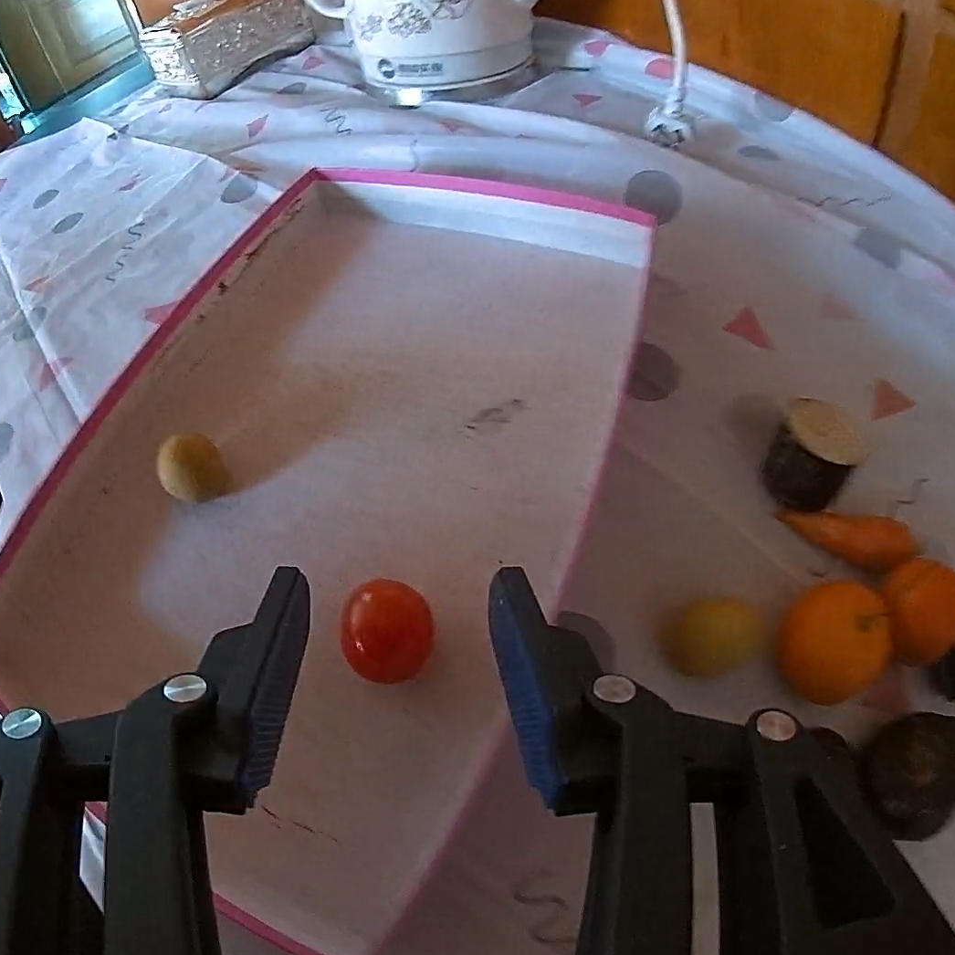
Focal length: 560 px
### need width of the red tomato
Use centimeters. Just the number.
2.7

### How far does the carrot lie from the point of view of this shot (centimeters)? Just the number.
15.2

### Range to the small yellow fruit seen at [192, 467] (centimeters)? Just the number.
19.6

### please estimate depth for the red tomato
Use centimeters. Just the number.
14.7

### How far back from the lens is the pale yellow fruit seen at [717, 635] (centimeters)? Just the number.
14.0

